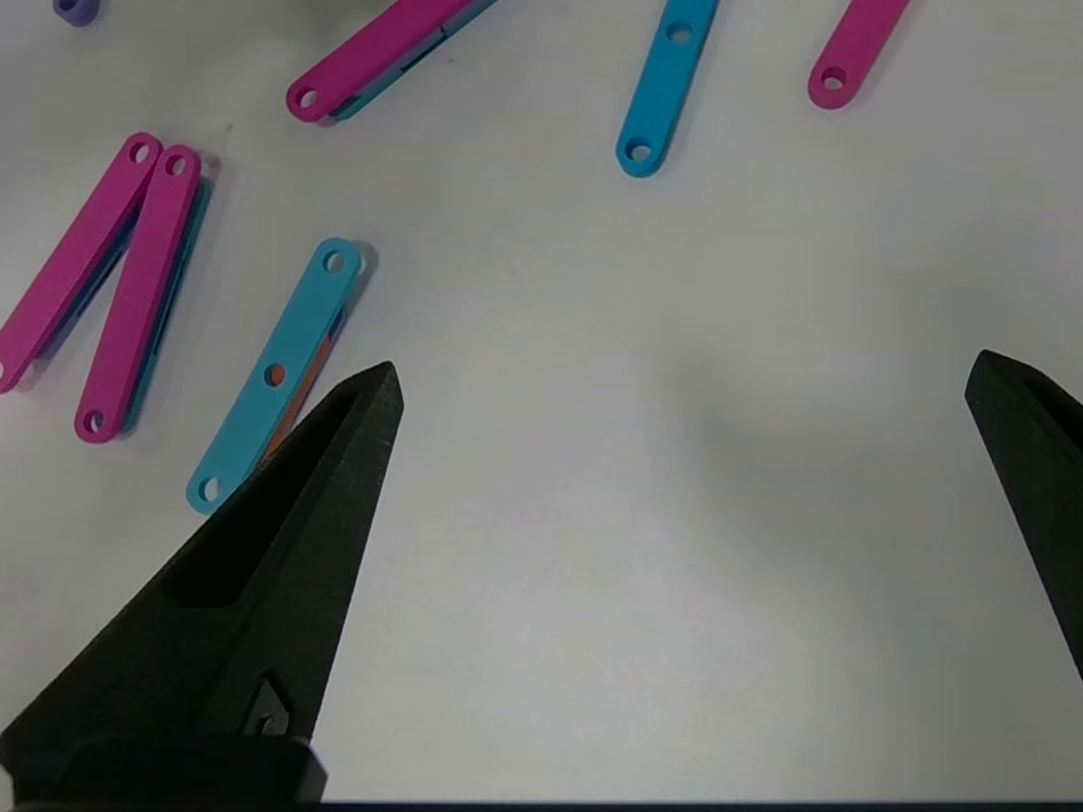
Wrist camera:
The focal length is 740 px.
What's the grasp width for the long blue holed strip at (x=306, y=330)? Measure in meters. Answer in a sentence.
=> The span of the long blue holed strip at (x=306, y=330) from edge to edge is 0.023m.
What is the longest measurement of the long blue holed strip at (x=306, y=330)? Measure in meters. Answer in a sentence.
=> The longest measurement of the long blue holed strip at (x=306, y=330) is around 0.117m.
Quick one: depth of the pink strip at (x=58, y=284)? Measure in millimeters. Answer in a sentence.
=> The distance between the lens and the pink strip at (x=58, y=284) is 311mm.
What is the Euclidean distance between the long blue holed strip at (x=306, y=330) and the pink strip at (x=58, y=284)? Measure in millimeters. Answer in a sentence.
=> The estimated distance from the pink strip at (x=58, y=284) to the long blue holed strip at (x=306, y=330) is 121mm.
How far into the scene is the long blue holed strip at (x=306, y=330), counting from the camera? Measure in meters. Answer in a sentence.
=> In camera coordinates, the long blue holed strip at (x=306, y=330) has a depth of 0.287m.
